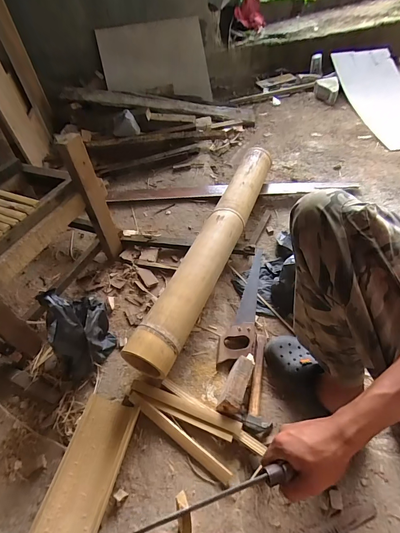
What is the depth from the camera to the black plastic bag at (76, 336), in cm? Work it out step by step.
Edges: (52, 288), (80, 382)
Real size across the view ~ 23.9 cm
Size in the image = sqrt((80 - 52)**2 + (382 - 288)**2) = 98 px
Focal length ~ 300 px
Depth = focal length * real size / size in the image = 300 * 23.9 / 98 = 73.2 cm
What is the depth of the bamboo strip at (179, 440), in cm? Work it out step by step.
Edges: (130, 392), (230, 481)
Real size across the view ~ 29.6 cm
Size in the image = sqrt((230 - 130)**2 + (481 - 392)**2) = 134 px
Depth = focal length * real size / size in the image = 300 * 29.6 / 134 = 66.3 cm
